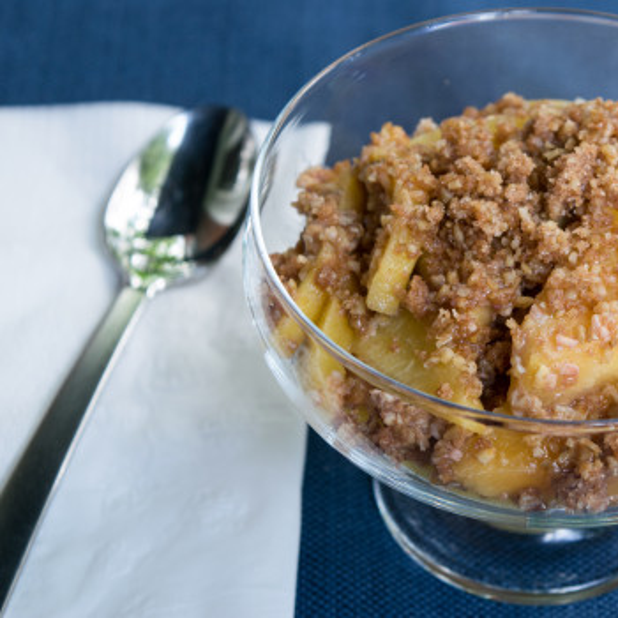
> Report the depth value at the clear glass bowl near [548, 69].
I'd say 0.347 meters.
> The cooked fruit chunk near [587, 329] and the clear glass bowl near [548, 69]: distance?
I'd say 0.097 meters.
> Checking: how far is the cooked fruit chunk near [587, 329] from my camera right now?
The camera is 0.268 meters from the cooked fruit chunk near [587, 329].
